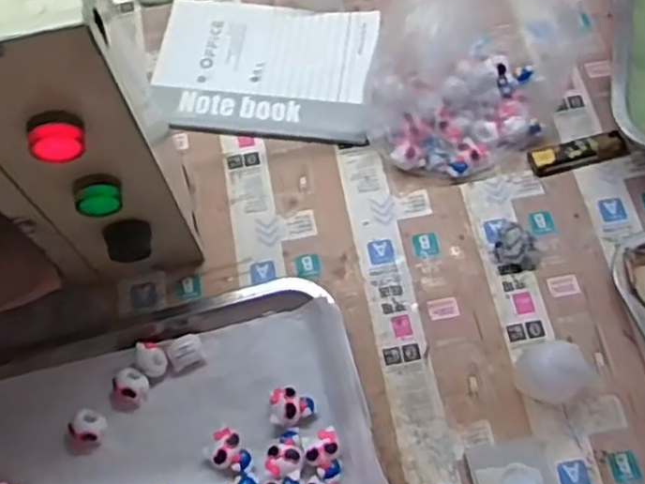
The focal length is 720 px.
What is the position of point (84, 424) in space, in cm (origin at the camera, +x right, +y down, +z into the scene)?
(-16.4, 12.6, 50.2)

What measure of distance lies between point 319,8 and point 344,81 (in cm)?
9.1

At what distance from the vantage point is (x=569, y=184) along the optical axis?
1.908 feet

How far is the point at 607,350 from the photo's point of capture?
0.53 m

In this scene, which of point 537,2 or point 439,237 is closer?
point 439,237

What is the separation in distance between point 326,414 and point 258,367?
0.198 ft

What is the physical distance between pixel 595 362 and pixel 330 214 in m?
0.23

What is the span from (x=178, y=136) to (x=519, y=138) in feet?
0.94

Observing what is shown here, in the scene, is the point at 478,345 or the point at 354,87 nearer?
the point at 478,345

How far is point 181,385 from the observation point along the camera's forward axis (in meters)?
0.53

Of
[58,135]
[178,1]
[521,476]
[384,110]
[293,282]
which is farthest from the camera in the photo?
[178,1]

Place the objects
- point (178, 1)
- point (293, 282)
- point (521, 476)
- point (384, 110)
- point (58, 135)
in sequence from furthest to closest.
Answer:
point (178, 1), point (384, 110), point (293, 282), point (521, 476), point (58, 135)

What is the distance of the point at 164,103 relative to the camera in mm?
617

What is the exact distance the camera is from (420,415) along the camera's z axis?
1.692 ft

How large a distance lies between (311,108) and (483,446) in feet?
1.00

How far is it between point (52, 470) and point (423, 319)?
28.6 centimetres

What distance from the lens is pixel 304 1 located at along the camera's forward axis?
669 mm

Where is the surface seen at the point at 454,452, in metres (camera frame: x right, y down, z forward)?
(0.092, 0.146, 0.502)

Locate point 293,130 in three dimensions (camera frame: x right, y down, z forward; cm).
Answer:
(-2.4, -9.5, 61.2)

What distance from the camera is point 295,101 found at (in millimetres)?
617

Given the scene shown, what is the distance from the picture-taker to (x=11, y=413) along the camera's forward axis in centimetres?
52.4

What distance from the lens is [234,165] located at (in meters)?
0.60

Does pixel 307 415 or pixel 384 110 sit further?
pixel 384 110
